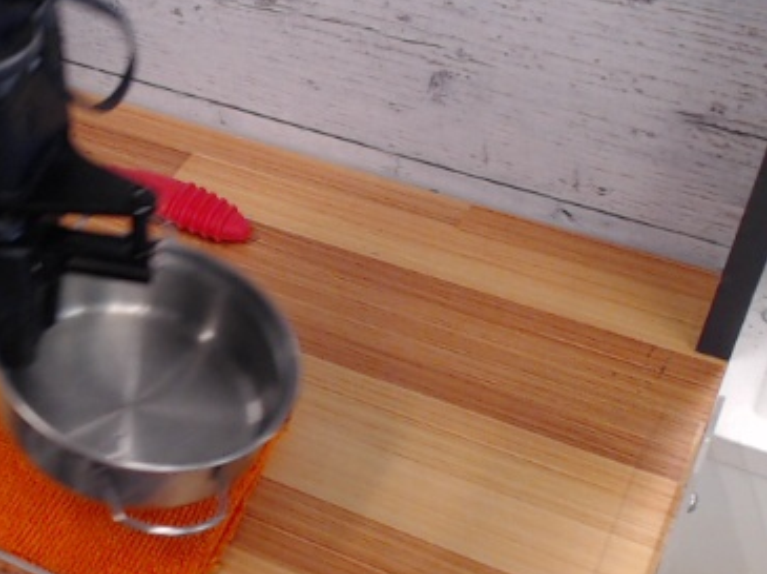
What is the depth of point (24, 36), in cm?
33.8
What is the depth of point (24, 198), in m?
0.36
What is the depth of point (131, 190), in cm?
36.3
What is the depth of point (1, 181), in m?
0.36
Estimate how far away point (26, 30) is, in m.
0.34
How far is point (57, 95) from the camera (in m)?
0.38
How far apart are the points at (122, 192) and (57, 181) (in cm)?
2.0
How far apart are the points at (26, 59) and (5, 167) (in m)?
0.03
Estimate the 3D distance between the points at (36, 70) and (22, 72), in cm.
1.1
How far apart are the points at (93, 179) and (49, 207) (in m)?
0.02
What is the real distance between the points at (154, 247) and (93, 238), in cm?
1.9
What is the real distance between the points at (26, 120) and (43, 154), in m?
0.02
